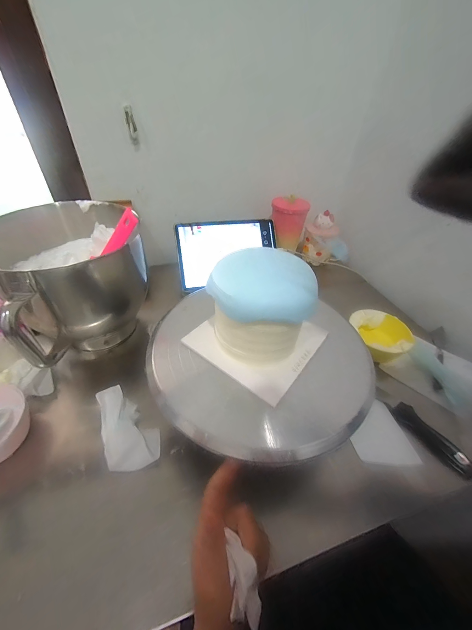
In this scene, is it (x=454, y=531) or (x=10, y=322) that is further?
(x=454, y=531)

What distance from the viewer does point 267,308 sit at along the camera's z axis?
0.26 m

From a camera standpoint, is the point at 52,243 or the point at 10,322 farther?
the point at 52,243

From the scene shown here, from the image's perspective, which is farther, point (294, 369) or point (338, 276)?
point (338, 276)

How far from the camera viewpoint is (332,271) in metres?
0.71

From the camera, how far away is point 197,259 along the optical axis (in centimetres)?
62.9

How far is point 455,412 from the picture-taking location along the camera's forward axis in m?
0.42

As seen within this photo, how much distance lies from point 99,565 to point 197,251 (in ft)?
1.83

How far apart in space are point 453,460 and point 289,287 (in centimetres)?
36.6

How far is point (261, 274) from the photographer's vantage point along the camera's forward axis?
26.8 cm

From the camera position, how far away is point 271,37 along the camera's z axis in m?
0.69

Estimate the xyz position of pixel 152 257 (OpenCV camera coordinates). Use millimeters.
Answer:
(-224, -156, 685)

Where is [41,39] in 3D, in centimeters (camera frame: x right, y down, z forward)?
(-32.7, -46.4, 42.8)

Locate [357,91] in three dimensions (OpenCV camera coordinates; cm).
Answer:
(31.8, -58.3, 66.3)

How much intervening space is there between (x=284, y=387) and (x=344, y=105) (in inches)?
32.12

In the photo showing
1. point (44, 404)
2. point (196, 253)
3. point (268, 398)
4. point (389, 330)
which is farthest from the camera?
point (196, 253)

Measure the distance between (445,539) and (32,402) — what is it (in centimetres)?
89.4

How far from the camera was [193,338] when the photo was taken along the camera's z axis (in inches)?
13.53

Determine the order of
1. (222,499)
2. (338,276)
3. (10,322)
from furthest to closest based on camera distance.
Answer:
(338,276), (10,322), (222,499)

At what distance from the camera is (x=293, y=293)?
0.26 meters

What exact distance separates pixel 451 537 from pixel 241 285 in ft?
2.52

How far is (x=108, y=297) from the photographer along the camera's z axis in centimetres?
43.4

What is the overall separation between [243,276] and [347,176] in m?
0.70
